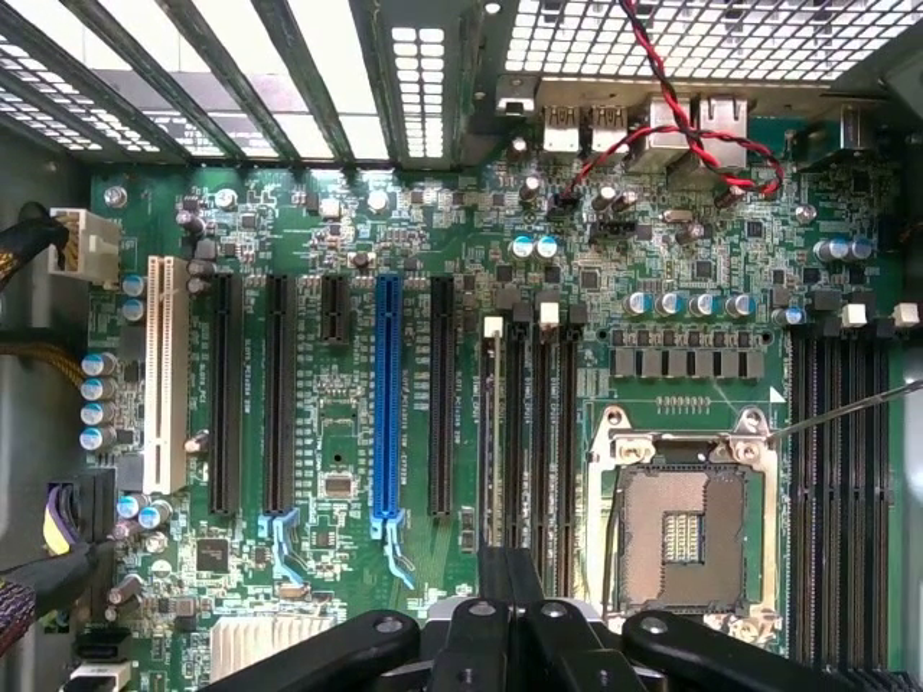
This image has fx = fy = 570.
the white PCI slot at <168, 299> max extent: 8 centimeters
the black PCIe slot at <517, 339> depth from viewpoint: 21 centimeters
